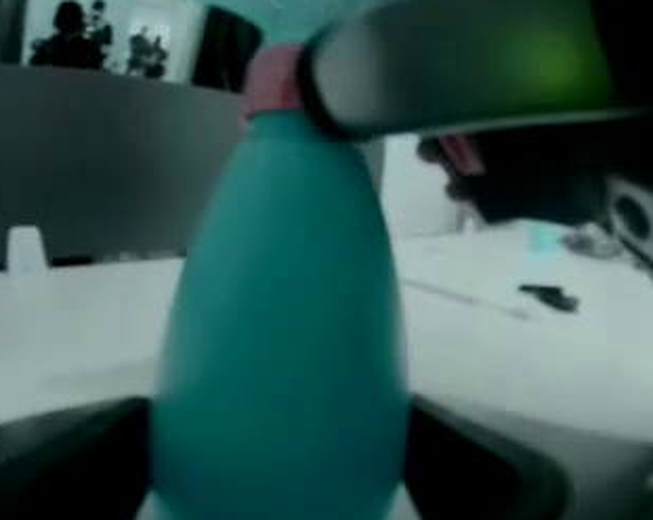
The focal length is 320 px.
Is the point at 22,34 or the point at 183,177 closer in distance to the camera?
the point at 183,177

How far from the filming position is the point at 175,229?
40.9 centimetres

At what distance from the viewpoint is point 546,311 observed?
1.205 feet

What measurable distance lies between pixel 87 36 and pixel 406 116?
47.03 inches

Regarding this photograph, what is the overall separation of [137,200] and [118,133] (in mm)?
91

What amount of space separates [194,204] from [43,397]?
1.095 ft

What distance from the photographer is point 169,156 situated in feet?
1.233

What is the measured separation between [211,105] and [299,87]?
397 millimetres

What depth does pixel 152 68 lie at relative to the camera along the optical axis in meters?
0.875

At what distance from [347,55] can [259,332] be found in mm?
62

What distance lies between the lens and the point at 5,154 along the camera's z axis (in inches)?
9.22

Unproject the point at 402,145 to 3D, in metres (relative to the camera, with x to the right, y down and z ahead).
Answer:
(0.286, -0.418, 1.126)

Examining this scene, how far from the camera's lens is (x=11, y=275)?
26.4cm

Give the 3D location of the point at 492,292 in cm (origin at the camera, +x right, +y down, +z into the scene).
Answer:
(23.4, 4.7, 43.2)

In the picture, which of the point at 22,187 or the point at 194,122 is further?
the point at 194,122

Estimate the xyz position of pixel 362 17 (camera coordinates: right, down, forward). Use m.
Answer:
(0.009, -0.052, 0.059)

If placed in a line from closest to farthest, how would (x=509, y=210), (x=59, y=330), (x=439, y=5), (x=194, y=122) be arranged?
(x=439, y=5)
(x=509, y=210)
(x=59, y=330)
(x=194, y=122)

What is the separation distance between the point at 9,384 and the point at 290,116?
21.7 cm

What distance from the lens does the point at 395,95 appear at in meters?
0.063

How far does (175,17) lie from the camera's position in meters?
0.861

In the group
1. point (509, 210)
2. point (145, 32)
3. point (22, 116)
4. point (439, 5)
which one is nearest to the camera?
point (439, 5)

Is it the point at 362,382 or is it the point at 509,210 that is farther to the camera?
the point at 509,210

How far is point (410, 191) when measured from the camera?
1.240 m
